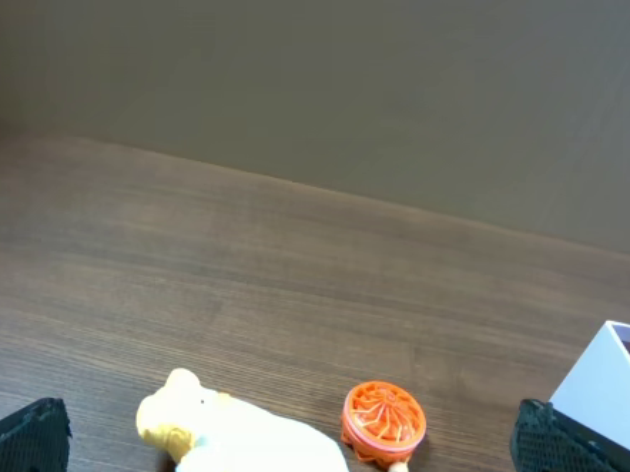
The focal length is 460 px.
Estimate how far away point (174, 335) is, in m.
0.350
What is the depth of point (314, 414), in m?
0.311
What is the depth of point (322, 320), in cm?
39.6
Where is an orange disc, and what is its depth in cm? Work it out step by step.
Location: (382, 412)
Endpoints: (342, 411), (422, 437)
Size in the image = √((422 − 342)² + (437 − 411)²) = 84 px
Actual size ≈ 5.1 cm
Distance from the camera = focal length × actual size / size in the image = 460 × 5.1 / 84 = 27.9 cm
